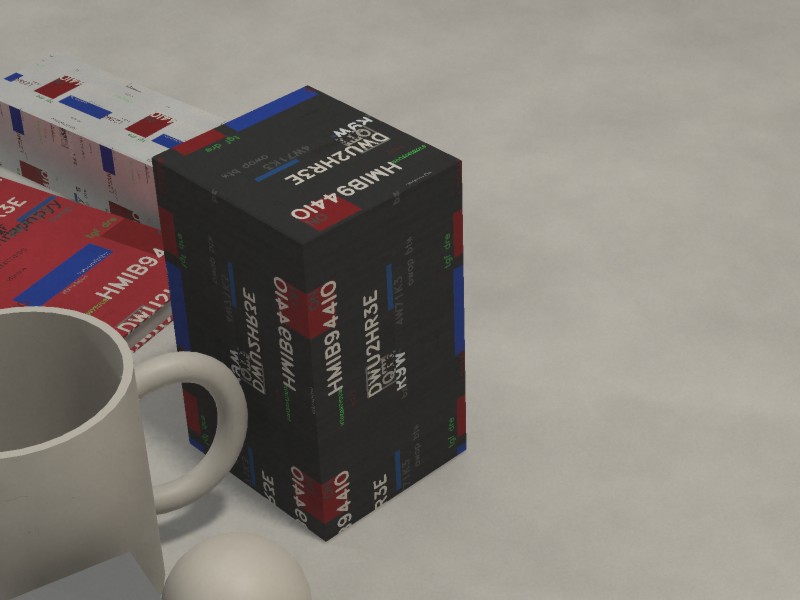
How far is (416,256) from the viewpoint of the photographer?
0.563 m

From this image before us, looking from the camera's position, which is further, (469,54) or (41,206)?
(469,54)

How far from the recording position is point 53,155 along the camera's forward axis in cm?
77.4

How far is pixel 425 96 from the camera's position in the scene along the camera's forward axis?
85.1cm

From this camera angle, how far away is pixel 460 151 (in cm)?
80.6

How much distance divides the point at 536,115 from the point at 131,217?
20.3 cm

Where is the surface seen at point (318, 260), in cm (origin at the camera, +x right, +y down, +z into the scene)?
(-2.5, -1.2, 53.1)

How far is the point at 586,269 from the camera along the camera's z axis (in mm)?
723

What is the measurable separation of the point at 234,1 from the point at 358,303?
0.434 m

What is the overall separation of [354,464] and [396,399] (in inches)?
1.02

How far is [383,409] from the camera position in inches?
23.00

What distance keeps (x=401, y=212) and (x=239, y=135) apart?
6.6 centimetres

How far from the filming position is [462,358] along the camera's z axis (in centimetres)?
60.4

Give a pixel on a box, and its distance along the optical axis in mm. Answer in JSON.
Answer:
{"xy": [321, 300], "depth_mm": 539}

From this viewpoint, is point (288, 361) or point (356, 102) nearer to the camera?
point (288, 361)

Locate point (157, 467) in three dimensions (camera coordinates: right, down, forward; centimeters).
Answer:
(-8.7, 6.0, 62.8)

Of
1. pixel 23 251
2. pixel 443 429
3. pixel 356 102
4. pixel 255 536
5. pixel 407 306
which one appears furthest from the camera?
pixel 356 102

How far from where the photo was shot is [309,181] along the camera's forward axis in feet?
1.808
